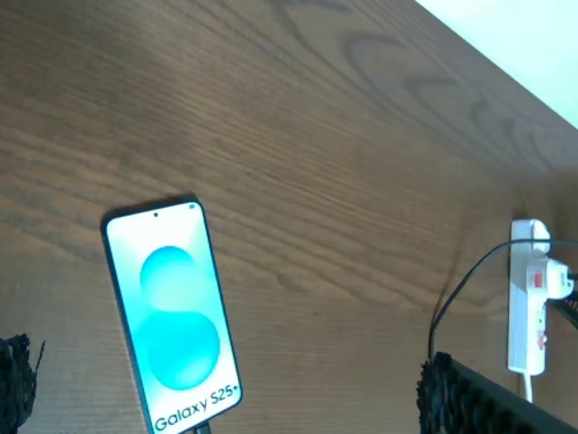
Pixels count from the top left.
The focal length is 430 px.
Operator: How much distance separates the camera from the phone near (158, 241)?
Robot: Close to 293 mm.
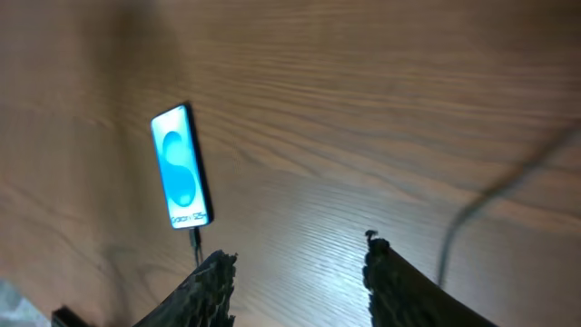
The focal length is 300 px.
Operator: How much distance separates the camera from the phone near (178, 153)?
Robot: Close to 383 mm.
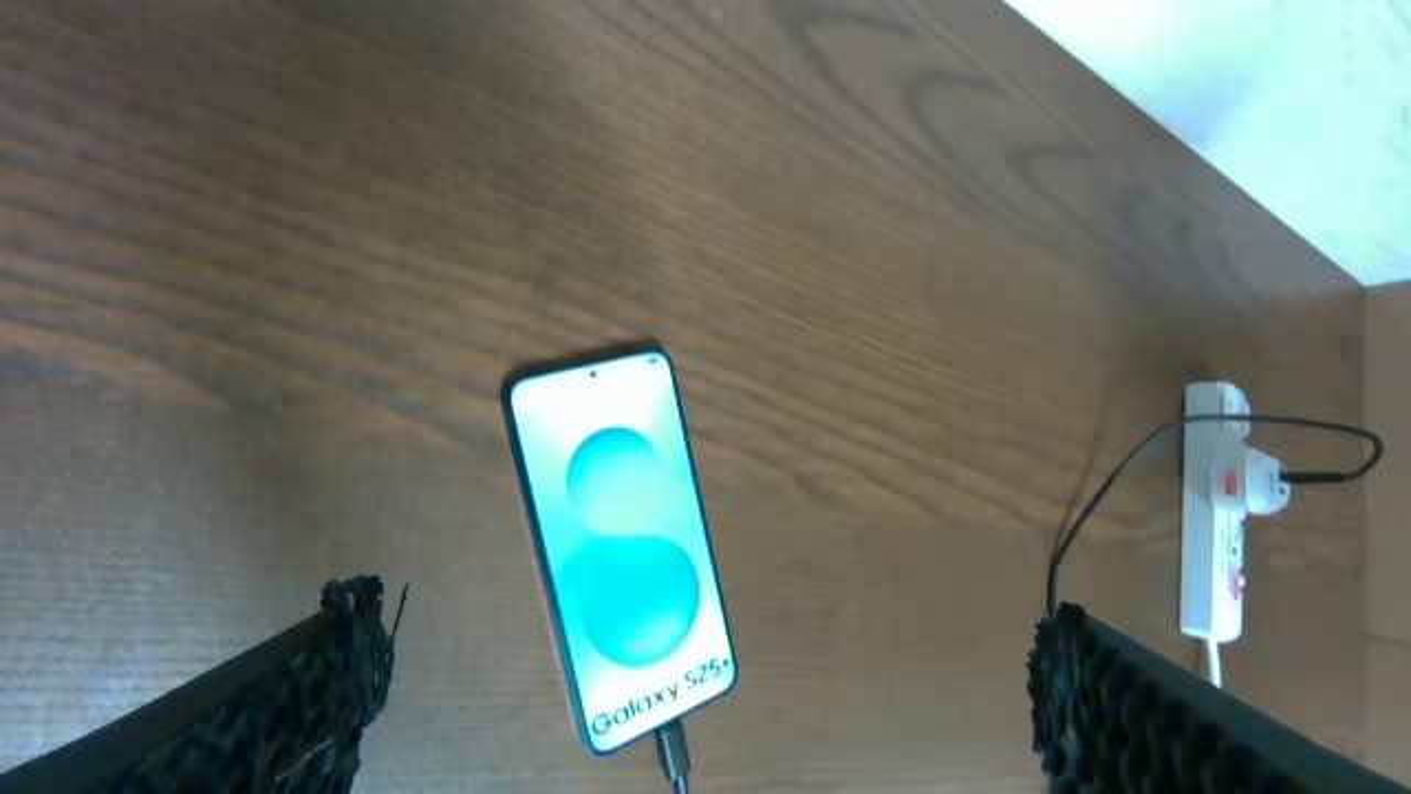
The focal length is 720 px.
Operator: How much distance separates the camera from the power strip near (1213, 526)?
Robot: Close to 555 mm.
